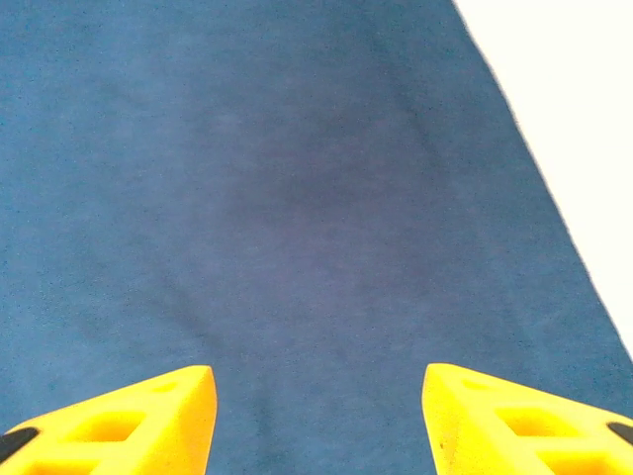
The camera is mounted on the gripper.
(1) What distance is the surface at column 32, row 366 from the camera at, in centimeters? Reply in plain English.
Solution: The distance from the camera to the surface at column 32, row 366 is 18.9 centimeters.
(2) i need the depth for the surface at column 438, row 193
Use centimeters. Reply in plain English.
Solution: The camera is separated from the surface at column 438, row 193 by 14.0 centimeters.
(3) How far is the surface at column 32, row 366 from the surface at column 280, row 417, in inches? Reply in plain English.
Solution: The surface at column 280, row 417 lies at a distance from the surface at column 32, row 366 of about 5.0 inches.
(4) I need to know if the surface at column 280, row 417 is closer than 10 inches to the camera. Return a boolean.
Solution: True
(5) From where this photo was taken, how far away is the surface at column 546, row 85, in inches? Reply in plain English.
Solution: The z-distance from the camera to the surface at column 546, row 85 is 5.1 inches.
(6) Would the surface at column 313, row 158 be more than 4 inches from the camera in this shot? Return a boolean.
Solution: True
